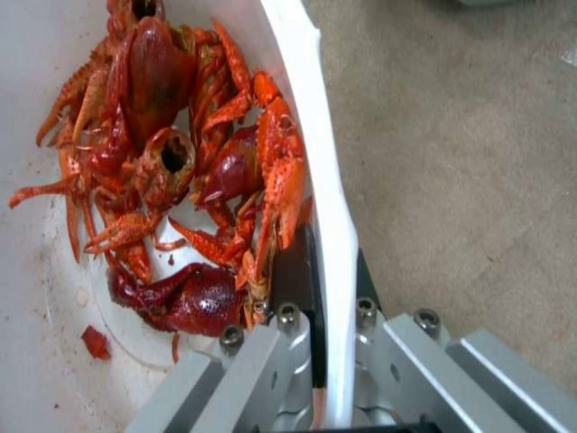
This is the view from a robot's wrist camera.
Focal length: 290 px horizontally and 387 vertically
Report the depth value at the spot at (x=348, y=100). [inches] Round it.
Approximately 27 inches
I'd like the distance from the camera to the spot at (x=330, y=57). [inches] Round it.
Approximately 28 inches
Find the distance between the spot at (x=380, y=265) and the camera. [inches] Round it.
Approximately 27 inches
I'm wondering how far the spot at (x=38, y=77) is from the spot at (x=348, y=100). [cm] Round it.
Approximately 60 centimetres
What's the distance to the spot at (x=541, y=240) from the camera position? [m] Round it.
Approximately 0.56 metres
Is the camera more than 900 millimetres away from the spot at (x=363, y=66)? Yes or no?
No
